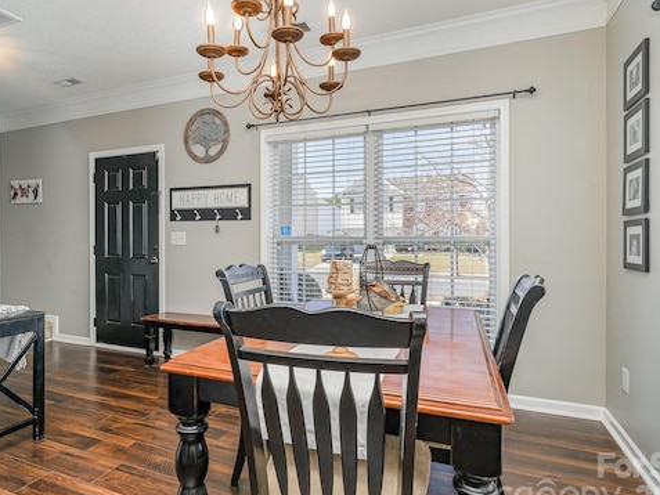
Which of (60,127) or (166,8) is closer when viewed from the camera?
(166,8)

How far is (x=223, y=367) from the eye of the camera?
1.34m

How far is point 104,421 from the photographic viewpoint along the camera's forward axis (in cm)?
263

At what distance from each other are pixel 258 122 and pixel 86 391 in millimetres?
2630

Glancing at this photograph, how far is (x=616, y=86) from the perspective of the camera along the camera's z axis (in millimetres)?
2647

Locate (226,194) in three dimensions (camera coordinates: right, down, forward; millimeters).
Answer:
(-978, -499, 3878)

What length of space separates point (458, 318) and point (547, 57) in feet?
6.47

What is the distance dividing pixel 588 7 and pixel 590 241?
58.7 inches

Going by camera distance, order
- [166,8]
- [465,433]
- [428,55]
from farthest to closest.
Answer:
[428,55] > [166,8] > [465,433]

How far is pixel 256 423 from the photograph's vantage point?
1109mm

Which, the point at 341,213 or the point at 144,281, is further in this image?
the point at 144,281

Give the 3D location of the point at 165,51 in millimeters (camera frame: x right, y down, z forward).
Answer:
(-1371, -1625, 3375)

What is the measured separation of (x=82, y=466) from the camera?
6.88 ft

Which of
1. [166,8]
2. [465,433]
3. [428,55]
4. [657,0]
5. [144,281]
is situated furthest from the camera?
[144,281]

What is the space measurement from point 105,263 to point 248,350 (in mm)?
4127

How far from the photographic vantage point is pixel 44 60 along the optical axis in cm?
345

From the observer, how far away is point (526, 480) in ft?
7.02

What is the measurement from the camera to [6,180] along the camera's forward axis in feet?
16.2

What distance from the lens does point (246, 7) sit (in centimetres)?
158

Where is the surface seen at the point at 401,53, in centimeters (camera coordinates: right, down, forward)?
(54, -149, 326)

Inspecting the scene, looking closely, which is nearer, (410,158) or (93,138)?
(410,158)

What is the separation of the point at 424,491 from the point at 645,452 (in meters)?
1.65

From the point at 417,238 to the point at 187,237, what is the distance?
7.28ft
